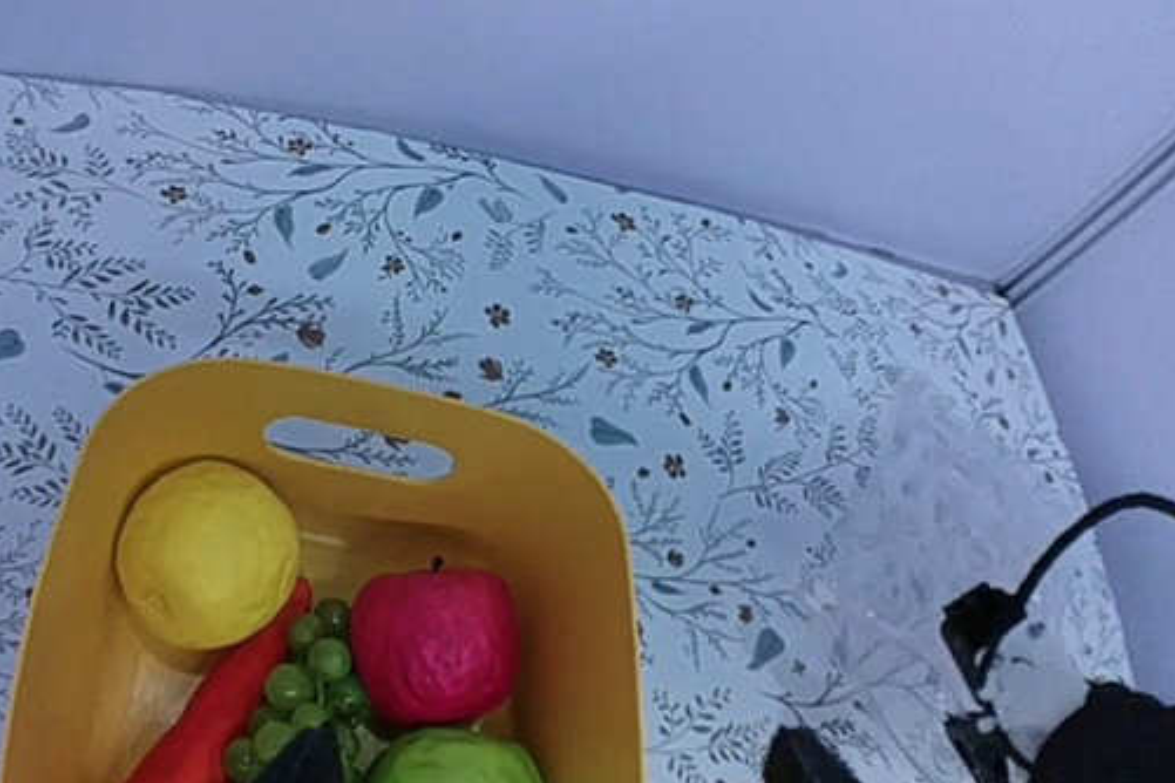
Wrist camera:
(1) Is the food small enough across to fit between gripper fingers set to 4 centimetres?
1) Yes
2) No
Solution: 2) No
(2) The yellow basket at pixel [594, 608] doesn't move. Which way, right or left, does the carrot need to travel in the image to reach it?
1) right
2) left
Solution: 1) right
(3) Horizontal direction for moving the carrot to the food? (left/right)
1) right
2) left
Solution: 1) right
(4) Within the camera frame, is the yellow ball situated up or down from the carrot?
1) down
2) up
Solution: 2) up
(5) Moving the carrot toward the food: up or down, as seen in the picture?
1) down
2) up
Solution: 2) up
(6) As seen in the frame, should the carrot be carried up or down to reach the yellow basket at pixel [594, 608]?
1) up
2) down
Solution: 1) up
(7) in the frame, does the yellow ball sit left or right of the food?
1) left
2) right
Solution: 1) left
